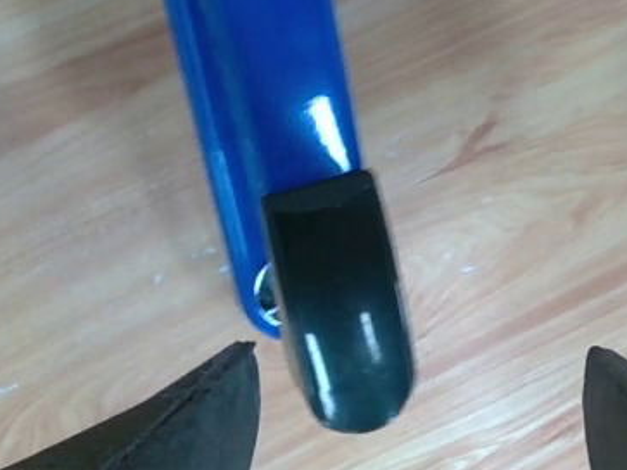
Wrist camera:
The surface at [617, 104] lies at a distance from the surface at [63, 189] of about 17 centimeters.
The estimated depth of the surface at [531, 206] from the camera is 24 centimeters.
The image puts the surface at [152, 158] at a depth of 20 centimeters.
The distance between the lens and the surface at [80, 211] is 20 centimeters.
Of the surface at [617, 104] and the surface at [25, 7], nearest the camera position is the surface at [25, 7].
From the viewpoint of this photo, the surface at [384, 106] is 21 centimeters away.
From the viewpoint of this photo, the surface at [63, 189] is 20 centimeters away.
